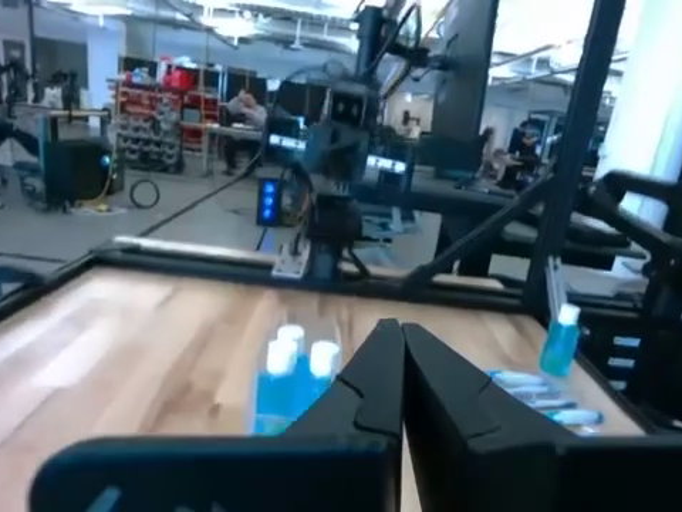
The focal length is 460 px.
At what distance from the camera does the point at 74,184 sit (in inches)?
139.34

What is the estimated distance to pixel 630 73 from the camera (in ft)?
10.983

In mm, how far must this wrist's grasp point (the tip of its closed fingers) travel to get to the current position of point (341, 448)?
76

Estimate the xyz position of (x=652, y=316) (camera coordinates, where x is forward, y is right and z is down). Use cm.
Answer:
(79.3, 55.7, 10.8)

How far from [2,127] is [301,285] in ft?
12.469

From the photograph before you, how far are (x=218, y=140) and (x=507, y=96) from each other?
8.712 ft

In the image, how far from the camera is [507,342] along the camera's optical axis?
652 millimetres

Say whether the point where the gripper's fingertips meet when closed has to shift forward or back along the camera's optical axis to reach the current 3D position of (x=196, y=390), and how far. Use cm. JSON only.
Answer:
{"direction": "forward", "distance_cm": 35.4}

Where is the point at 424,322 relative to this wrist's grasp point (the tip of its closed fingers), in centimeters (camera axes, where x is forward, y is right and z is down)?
(57.5, 11.1, 7.9)

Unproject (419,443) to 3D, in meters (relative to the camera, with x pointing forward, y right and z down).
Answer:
(0.083, 0.014, 0.034)

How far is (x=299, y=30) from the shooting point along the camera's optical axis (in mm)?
4128

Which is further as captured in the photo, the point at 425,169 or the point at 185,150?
the point at 185,150

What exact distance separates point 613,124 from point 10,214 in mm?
4468

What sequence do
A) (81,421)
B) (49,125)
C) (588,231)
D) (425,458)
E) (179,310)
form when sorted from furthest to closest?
(49,125) > (588,231) > (179,310) > (81,421) > (425,458)

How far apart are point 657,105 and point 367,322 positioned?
370.8cm

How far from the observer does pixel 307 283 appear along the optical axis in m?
0.745

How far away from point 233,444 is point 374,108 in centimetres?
53.9

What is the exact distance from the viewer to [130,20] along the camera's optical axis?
410.2 centimetres

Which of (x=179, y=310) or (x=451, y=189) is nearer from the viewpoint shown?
(x=179, y=310)

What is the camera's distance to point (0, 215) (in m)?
3.210

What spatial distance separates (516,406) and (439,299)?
708 mm

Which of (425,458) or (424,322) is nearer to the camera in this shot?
(425,458)

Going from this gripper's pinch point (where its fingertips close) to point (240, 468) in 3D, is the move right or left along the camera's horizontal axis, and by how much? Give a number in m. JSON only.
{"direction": "left", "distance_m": 0.022}

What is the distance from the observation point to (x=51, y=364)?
47.2cm

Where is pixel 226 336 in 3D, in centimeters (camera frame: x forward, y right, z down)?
(57.3, -14.1, 9.9)

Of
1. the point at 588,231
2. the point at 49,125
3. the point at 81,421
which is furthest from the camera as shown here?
the point at 49,125

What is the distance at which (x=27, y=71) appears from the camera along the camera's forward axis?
376.1 cm
